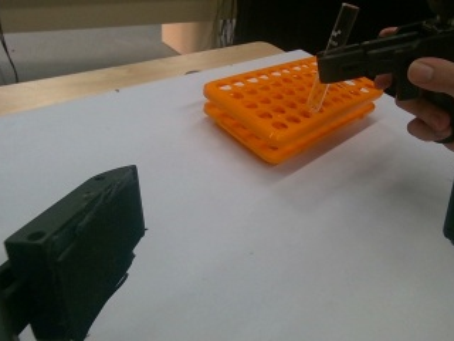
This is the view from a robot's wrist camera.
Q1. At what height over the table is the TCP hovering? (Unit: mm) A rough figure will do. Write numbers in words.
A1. One hundred forty-four millimetres.

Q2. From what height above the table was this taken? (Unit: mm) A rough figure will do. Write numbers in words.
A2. Two hundred sixteen millimetres.

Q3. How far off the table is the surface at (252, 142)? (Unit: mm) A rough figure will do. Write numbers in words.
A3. Twenty millimetres.

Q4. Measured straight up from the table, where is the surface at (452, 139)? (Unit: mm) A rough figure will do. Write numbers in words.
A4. Eighty-three millimetres.

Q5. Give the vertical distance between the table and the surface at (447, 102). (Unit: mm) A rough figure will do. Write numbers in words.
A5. One hundred fifteen millimetres.

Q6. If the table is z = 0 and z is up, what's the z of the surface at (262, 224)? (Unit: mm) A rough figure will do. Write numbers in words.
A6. Zero millimetres.

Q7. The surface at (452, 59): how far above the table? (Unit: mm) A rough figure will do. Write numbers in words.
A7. One hundred fifty-three millimetres.

